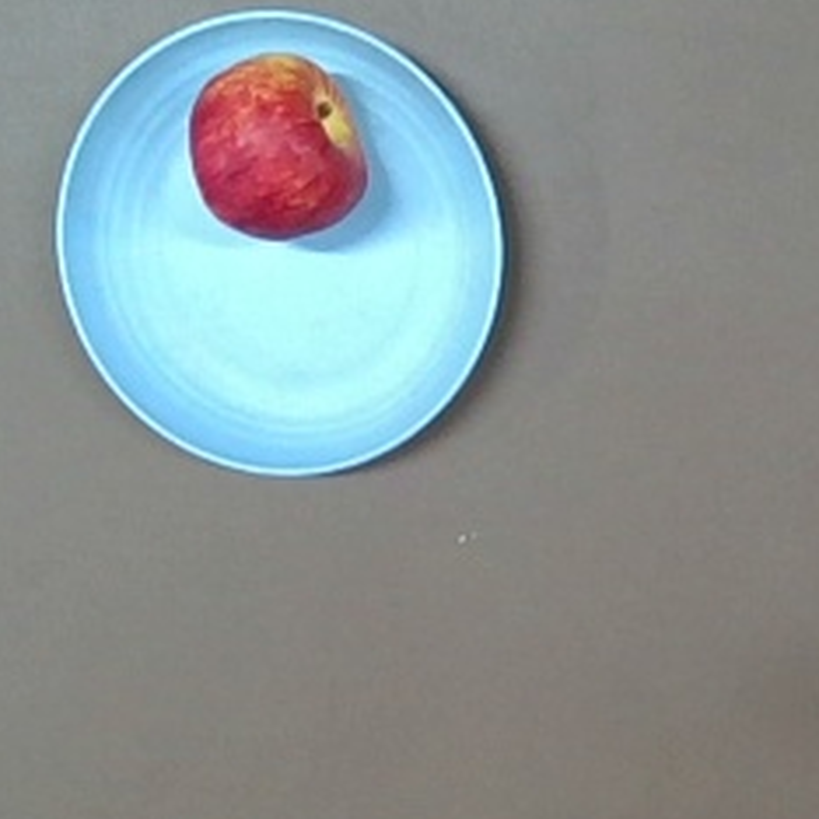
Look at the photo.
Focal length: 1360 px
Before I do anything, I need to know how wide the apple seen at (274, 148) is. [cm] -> 6.5 cm.
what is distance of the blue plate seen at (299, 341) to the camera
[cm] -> 61.9 cm.
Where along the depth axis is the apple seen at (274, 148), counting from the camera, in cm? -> 50.4 cm.
